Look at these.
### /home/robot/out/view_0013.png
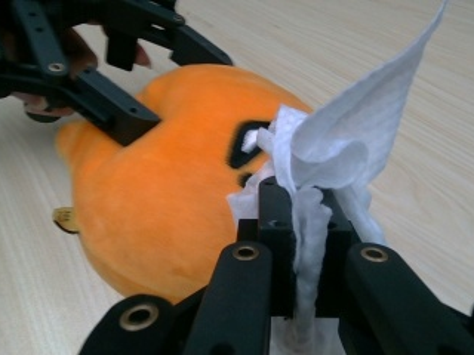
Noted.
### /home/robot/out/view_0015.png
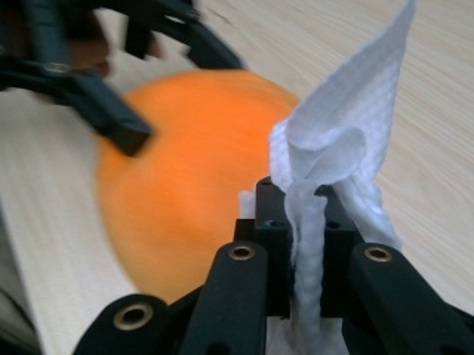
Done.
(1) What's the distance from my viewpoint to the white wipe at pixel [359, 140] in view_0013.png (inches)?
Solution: It's roughly 3.7 inches from the lens.
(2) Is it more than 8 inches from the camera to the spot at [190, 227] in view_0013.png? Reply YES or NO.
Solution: NO
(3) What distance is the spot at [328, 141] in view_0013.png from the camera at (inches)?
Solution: Its depth is about 3.8 inches.
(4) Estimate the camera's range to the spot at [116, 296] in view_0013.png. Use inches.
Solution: 7.0 inches from the camera.
